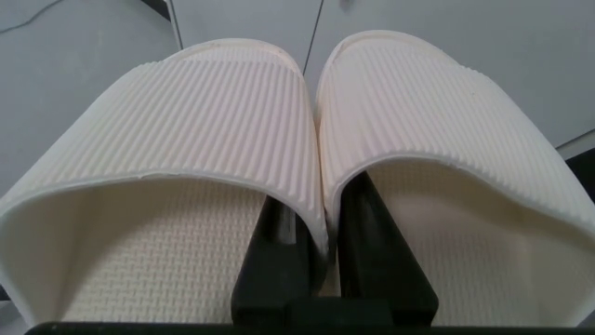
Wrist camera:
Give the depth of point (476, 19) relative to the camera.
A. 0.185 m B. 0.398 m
B

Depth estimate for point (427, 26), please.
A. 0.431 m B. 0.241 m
A

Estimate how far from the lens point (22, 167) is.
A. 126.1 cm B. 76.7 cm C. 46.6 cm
B

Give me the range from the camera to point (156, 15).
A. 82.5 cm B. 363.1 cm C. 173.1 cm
A

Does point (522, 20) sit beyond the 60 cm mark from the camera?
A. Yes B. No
B

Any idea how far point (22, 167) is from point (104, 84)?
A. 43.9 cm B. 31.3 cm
B

